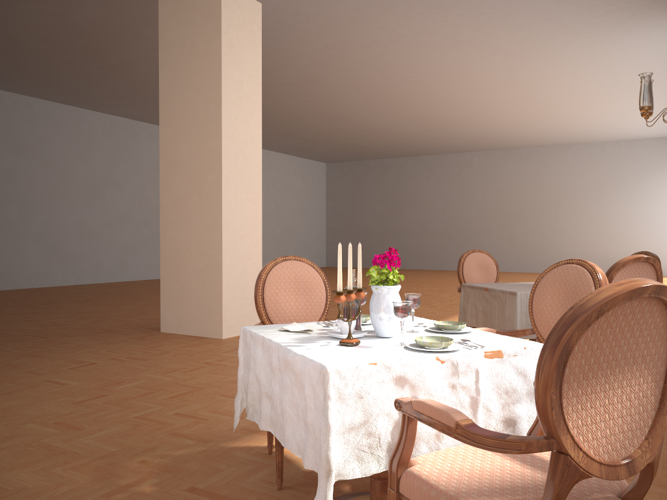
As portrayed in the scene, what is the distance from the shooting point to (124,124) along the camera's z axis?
1411 centimetres

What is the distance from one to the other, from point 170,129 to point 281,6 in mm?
2436

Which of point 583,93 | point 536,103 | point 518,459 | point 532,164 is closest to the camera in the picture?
point 518,459

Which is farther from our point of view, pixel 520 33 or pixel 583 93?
pixel 583 93

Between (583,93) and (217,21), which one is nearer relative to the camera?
(217,21)

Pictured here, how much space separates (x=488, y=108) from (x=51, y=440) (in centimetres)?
1203

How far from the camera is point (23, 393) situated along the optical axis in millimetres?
3785

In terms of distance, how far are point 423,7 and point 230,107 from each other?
3.13m

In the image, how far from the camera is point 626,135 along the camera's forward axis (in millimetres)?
16356

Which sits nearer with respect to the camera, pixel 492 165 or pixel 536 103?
pixel 536 103

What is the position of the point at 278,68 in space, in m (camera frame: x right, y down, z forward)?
(-0.95, -3.28, 10.01)

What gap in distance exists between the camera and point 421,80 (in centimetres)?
1076

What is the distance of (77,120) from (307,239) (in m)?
9.86

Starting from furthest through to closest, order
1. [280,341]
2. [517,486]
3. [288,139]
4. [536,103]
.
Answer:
[288,139] → [536,103] → [280,341] → [517,486]

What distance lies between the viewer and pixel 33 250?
12.2 m

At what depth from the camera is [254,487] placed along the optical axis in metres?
2.35

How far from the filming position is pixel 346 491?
2.32 meters

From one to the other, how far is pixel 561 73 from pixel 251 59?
21.5 feet

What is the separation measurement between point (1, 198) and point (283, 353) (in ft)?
38.9

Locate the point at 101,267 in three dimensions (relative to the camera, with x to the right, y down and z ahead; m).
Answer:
(-5.47, 0.26, 13.61)

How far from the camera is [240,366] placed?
2.18 metres

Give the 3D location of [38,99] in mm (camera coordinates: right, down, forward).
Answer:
(-6236, -3332, 12193)

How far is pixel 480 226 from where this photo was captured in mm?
19283
